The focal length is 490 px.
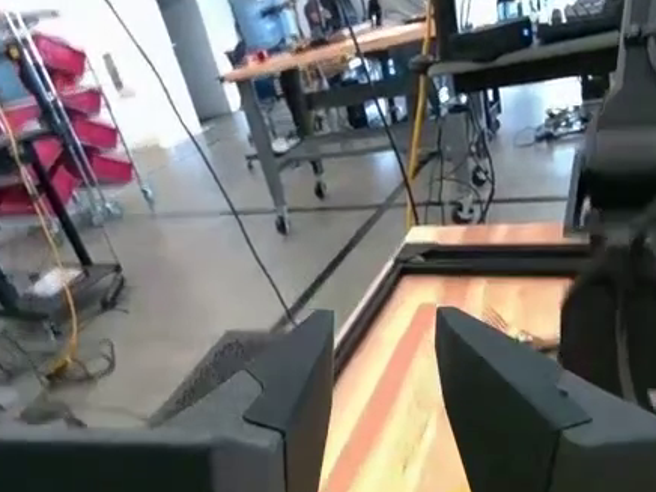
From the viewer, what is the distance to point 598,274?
23.3 centimetres

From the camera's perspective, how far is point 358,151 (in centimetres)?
305.0

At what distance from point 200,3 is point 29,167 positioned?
125.40 inches

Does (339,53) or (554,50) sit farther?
(339,53)

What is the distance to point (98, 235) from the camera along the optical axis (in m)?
3.853

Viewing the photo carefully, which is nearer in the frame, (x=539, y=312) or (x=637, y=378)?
(x=637, y=378)

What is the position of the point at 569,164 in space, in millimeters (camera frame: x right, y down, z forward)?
(1491, -501, 2950)

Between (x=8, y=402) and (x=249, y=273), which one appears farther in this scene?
(x=249, y=273)

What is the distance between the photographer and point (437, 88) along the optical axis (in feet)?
3.702

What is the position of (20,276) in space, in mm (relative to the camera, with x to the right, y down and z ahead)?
(-1876, 184, 3013)

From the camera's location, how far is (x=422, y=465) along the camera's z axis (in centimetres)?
47.3

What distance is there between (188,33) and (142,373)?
14.639 feet

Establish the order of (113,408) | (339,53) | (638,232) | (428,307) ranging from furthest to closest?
(339,53), (113,408), (428,307), (638,232)

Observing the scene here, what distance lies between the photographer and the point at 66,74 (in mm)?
3773

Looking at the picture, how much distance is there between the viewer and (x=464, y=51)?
3.099 feet

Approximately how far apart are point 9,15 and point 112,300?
2252 millimetres

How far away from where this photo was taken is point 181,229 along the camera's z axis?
361.3 cm

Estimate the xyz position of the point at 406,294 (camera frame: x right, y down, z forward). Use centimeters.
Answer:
(12.4, 7.5, 76.0)

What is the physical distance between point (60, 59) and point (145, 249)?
1.658 metres

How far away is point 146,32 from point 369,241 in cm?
405.6

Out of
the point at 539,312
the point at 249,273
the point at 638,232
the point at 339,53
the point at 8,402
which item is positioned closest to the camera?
the point at 638,232

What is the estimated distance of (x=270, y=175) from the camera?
3.164m

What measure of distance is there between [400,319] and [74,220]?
12.609 ft
